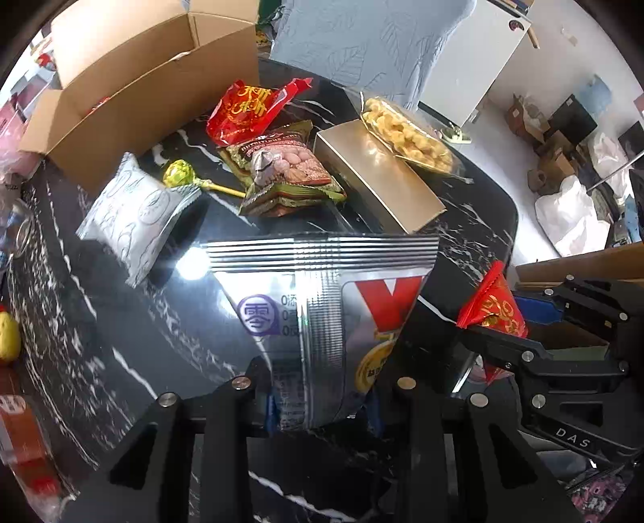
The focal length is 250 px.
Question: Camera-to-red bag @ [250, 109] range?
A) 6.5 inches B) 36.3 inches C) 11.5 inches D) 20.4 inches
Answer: A)

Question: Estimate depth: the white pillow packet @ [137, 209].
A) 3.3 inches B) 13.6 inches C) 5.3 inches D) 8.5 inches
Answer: C)

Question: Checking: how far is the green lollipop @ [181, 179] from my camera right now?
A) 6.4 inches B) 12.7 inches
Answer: A)

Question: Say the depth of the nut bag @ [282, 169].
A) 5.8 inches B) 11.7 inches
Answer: A)

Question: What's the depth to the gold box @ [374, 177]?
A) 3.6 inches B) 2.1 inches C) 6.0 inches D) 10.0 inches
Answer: C)

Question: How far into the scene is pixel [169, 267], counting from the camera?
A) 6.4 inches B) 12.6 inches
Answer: A)

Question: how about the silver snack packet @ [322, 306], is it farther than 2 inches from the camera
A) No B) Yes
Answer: B)

